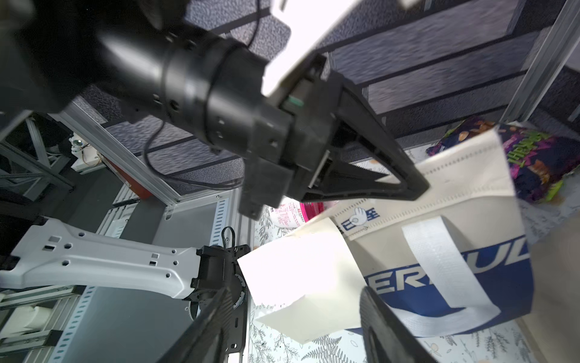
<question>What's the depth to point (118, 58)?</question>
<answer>About 10.3 centimeters from the camera.</answer>
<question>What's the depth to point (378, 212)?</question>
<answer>About 14.8 centimeters from the camera.</answer>
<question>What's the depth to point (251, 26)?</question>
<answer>About 36.7 centimeters from the camera.</answer>
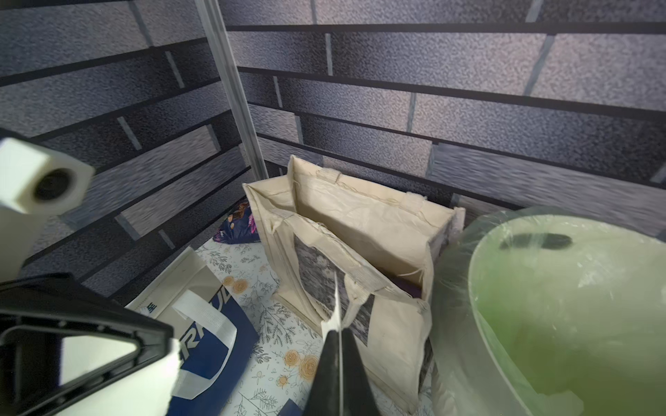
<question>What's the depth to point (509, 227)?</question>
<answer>About 28.3 centimeters from the camera.</answer>
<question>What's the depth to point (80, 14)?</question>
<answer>About 40.6 centimeters from the camera.</answer>
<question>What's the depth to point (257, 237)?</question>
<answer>About 66.8 centimeters from the camera.</answer>
